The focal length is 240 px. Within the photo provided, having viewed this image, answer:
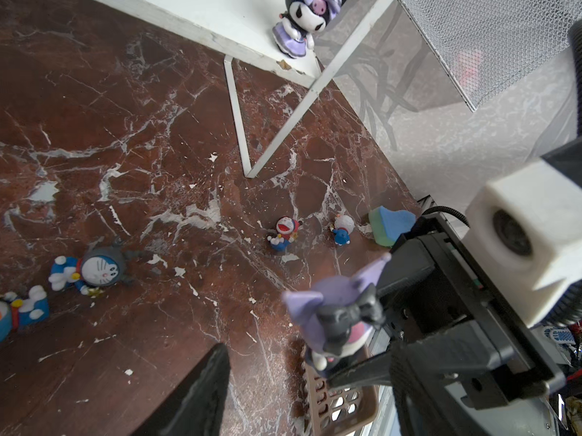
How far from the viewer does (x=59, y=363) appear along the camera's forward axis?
192mm

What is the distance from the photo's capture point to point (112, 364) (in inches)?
8.11

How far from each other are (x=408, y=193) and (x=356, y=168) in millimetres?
178

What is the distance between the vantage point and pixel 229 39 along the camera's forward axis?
0.569ft

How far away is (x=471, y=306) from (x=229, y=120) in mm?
353

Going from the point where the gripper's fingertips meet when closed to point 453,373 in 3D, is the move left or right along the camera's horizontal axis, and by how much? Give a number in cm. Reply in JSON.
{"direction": "right", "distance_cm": 7.0}

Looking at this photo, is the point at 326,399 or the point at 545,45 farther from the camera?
the point at 545,45

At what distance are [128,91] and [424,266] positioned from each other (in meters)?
0.352

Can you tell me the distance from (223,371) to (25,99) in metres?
0.308

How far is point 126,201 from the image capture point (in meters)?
0.255

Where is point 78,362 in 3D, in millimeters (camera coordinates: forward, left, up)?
(197, 159, -101)

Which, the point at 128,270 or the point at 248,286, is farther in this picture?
the point at 248,286

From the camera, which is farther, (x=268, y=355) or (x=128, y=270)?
(x=268, y=355)

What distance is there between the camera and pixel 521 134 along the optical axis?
470mm

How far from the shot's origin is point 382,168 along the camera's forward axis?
55.6 cm

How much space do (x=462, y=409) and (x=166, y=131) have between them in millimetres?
343

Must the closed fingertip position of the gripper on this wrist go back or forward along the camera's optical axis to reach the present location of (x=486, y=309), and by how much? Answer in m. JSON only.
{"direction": "forward", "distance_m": 0.026}

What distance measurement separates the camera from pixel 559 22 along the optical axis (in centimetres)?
35.5

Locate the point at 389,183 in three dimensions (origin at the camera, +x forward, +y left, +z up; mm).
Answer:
(549, -230, 74)

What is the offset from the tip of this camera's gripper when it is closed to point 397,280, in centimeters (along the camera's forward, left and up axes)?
(4.1, -5.4, 1.7)

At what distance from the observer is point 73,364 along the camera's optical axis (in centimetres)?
19.5

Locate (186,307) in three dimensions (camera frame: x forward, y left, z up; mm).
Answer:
(247, 100, -82)

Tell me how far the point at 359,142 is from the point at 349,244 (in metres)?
0.254

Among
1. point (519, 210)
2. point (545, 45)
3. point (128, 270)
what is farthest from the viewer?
point (545, 45)

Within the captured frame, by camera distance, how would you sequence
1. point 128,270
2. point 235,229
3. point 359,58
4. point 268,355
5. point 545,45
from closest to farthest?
point 128,270
point 268,355
point 235,229
point 545,45
point 359,58

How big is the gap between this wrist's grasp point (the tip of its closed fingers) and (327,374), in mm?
39

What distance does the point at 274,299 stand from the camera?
29.7 cm
